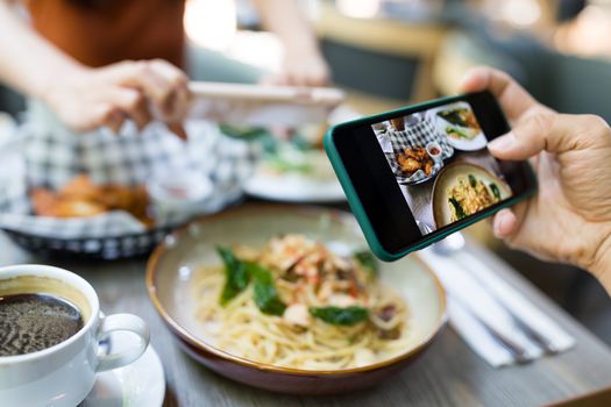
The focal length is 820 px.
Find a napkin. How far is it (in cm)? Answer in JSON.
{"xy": [491, 309], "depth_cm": 71.0}
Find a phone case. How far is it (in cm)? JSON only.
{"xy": [361, 209], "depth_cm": 53.4}
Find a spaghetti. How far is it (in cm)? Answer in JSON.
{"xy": [299, 307], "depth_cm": 65.5}
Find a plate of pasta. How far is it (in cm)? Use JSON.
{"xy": [293, 300], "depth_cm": 66.8}
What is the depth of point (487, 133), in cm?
63.8
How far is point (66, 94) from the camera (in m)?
0.712
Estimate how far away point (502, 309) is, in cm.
71.2
